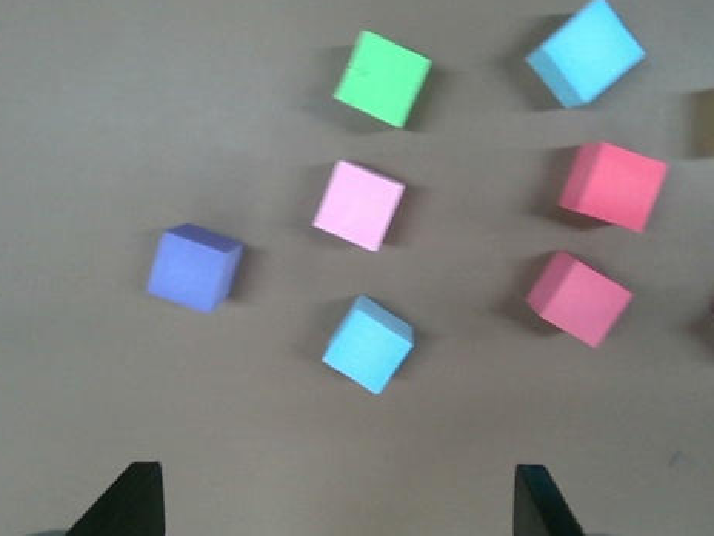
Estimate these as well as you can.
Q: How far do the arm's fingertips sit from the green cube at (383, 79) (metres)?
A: 0.40 metres
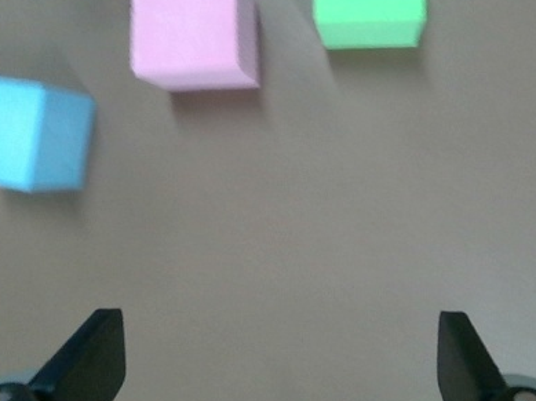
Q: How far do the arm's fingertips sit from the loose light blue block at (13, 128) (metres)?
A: 0.23 metres
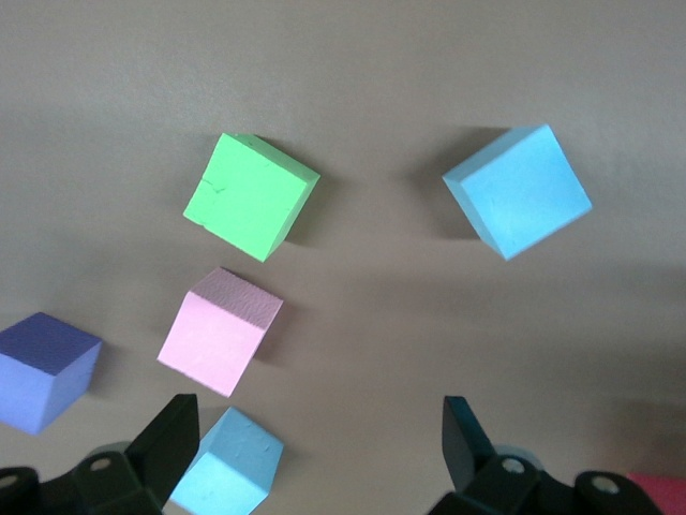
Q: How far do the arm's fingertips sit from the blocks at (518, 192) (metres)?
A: 0.18 metres
